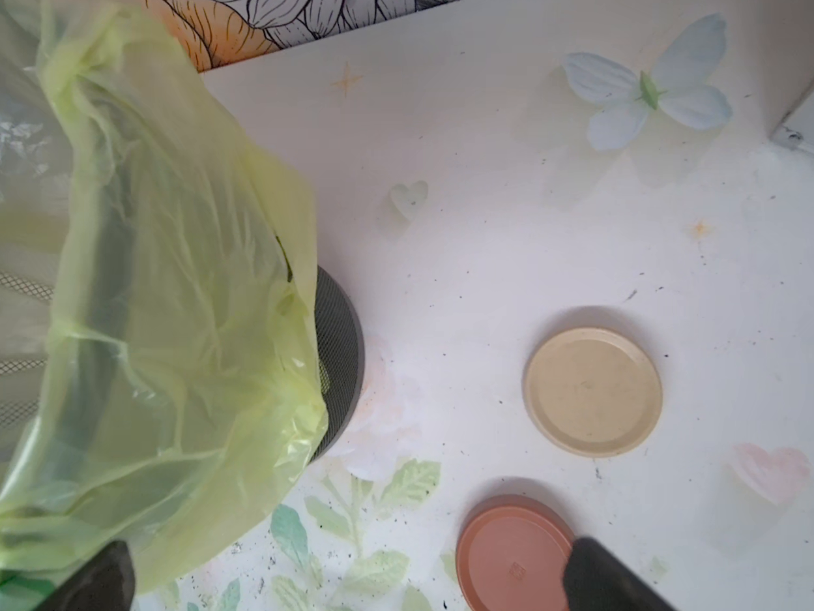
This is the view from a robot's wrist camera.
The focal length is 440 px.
- Give the horizontal offset in the image from the fingertips to the yellow-green bag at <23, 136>. I need it in m. No need to be exact.
- Left: 0.16 metres
- How far is the yellow-green bag from the tool's pointing line, up or down, in the wrist camera image, in m? No need to be exact.
- Up: 0.06 metres
- What is the fingertip distance to the round beige lid at <592, 381>, in m? No need to be exact.
- Around 0.26 metres
- If the end effector travels 0.3 metres straight along where it's pointed, does it stop short of the yellow-green bag? Yes or no?
- No
